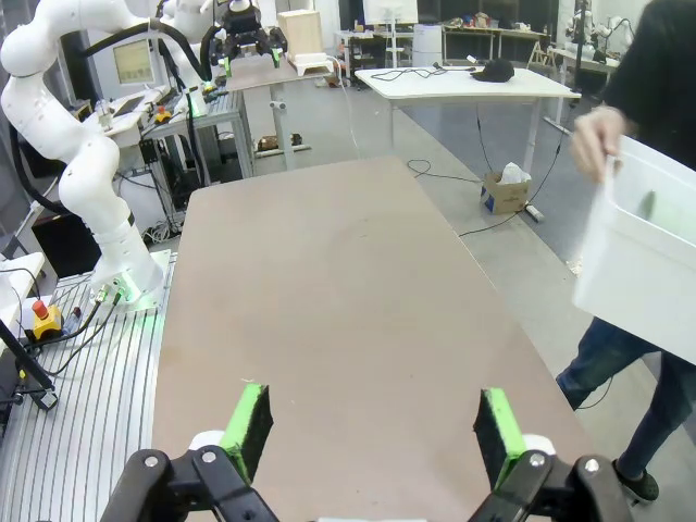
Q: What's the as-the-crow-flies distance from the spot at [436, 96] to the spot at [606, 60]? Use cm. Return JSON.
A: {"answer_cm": 340}
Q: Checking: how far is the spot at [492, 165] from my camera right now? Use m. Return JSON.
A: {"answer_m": 2.90}
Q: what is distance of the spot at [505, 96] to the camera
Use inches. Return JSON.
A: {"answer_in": 66}
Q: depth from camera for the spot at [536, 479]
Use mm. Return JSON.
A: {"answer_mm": 80}
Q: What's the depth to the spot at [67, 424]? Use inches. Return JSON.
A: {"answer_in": 25}
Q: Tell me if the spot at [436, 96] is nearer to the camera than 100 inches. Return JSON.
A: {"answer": true}
